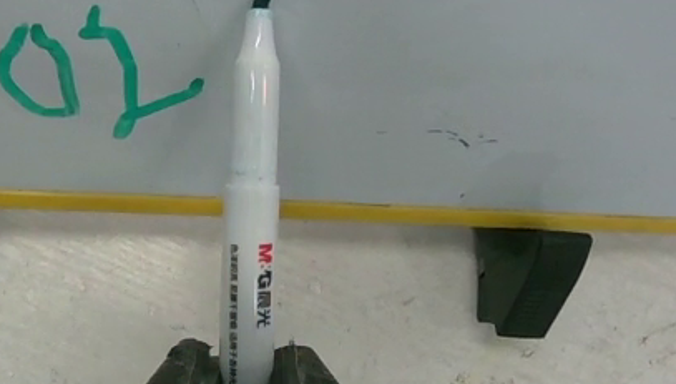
**Question:** Camera-to-spot at (472,356) range? No need to be exact.
**Answer:** 20 cm

**Question:** How far is it from the spot at (480,228) over to the spot at (153,165)? No need to be exact.
**Answer:** 9 cm

**Question:** How far do you reckon the spot at (251,65) is from the spot at (303,245)? No need to be exact.
**Answer:** 8 cm

**Question:** Is it the case that the spot at (208,20) is closer to the camera than the spot at (153,165)?
**Answer:** yes

**Question:** Range to the spot at (251,65)? No need to be exact.
**Answer:** 12 cm

**Question:** What's the range from the camera to the spot at (597,153)? No need to be exact.
**Answer:** 17 cm

